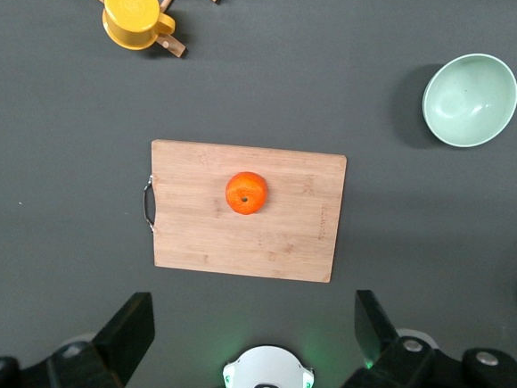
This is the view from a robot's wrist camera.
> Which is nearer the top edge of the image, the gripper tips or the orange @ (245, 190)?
The orange @ (245, 190)
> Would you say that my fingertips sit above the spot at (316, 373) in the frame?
Yes
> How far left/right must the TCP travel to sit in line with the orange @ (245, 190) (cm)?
Left 4.0 centimetres
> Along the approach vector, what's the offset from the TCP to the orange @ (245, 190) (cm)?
37.7 centimetres
